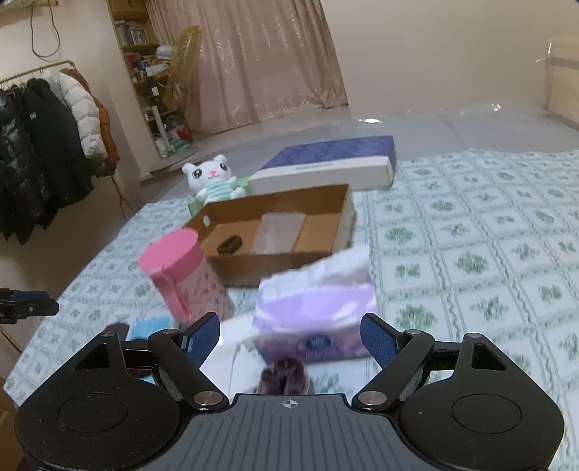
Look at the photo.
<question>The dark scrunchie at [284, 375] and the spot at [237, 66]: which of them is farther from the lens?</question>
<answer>The spot at [237, 66] is further away.</answer>
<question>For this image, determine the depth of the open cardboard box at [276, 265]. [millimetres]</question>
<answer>Close to 388 millimetres.</answer>
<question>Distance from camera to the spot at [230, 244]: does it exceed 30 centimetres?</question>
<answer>yes</answer>
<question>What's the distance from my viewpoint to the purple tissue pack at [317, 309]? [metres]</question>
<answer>It's 0.275 metres away.</answer>
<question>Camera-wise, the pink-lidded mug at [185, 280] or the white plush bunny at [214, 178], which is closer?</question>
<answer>The pink-lidded mug is nearer.</answer>
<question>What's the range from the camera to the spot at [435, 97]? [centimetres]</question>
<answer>116.2 centimetres, roughly.</answer>
